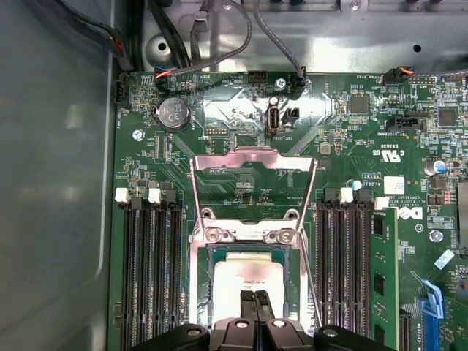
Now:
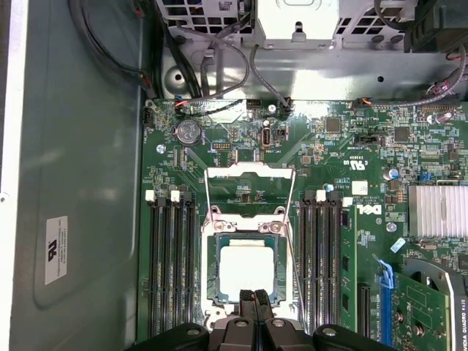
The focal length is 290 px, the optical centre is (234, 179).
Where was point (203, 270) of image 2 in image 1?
[192, 291]
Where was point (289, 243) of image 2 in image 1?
[303, 256]
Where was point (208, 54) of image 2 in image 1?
[200, 17]
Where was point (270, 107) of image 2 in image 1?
[278, 81]
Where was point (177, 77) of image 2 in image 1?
[161, 47]
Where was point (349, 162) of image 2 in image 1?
[380, 152]
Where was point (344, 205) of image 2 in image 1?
[378, 207]
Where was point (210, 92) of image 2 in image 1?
[203, 65]
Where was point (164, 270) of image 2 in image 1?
[142, 291]
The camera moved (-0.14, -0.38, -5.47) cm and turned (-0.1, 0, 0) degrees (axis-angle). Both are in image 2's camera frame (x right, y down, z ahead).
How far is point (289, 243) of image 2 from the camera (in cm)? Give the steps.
Same point in image 1: (303, 256)
Lens distortion: small
With the camera's turn undone = (303, 256) rotated by (0.1, 0, 0) degrees = (303, 255)
Shift in x = 303 − 289 = 14 px
Pixels from centre = 303 − 234 = 69 px
Depth = (focal length × move right − pixels from centre × move ahead) ÷ shift = (290 × (-0.14) − 69 × (-5.47)) ÷ 14 = (-40.6 − (-377.43)) ÷ 14 = 336.83 ÷ 14 = 24.1 cm
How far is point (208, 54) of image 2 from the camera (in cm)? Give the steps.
Same point in image 1: (200, 17)
Lens distortion: small
With the camera's turn undone = (200, 17) rotated by (0.1, 0, 0) degrees = (200, 16)
Shift in y = 16 − 54 = -38 px
Pixels from centre = 16 − 179 = -163 px
Depth = (focal length × move down − pixels from centre × move ahead) ÷ shift = (290 × (-0.38) − (-163) × (-5.47)) ÷ (-38) = (-110.2 − 891.61) ÷ (-38) = -1001.81 ÷ (-38) = 26.4 cm
